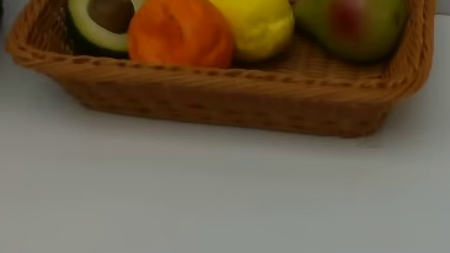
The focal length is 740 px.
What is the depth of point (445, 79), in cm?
58.7
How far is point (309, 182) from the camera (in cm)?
50.2
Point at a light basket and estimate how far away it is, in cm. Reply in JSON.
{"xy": [228, 96], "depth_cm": 49.4}
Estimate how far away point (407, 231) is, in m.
0.47
